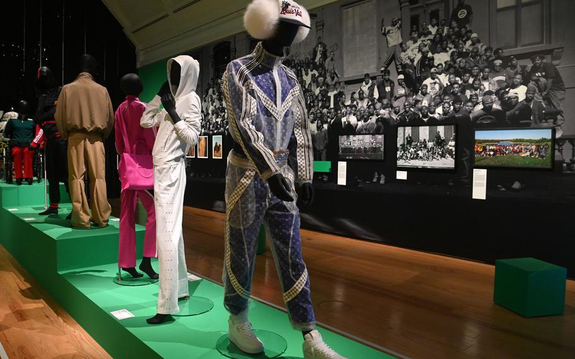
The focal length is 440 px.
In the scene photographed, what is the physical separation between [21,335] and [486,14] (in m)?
6.34

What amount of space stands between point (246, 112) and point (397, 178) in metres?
5.18

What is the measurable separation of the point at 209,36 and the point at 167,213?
858 cm

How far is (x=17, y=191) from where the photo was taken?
8000mm

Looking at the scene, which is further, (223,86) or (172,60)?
(172,60)

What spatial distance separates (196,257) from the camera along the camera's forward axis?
20.3 feet

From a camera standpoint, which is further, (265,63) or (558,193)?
(558,193)

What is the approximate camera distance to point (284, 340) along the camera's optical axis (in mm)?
2715

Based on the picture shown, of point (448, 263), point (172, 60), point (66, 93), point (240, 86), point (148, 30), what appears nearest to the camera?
point (240, 86)

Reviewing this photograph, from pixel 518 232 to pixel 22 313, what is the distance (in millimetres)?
5604

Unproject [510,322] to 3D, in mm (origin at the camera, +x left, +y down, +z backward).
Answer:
(-1959, 1255, -3896)

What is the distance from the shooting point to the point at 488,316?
13.2ft

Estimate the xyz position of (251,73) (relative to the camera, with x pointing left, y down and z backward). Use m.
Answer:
(0.19, -0.55, -2.30)

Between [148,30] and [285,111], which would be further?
[148,30]

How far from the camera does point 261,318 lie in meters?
3.09

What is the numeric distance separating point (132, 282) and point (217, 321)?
4.22 ft

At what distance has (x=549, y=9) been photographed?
534 cm

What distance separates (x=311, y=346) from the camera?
2.26m

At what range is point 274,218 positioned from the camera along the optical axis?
2350 mm

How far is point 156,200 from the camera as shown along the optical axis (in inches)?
121

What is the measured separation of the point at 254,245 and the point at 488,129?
4.57 meters

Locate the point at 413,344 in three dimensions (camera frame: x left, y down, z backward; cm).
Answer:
(-96, 126, -338)

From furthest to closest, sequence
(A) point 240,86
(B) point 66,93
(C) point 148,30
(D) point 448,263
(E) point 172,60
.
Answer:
(C) point 148,30 > (D) point 448,263 > (B) point 66,93 > (E) point 172,60 > (A) point 240,86
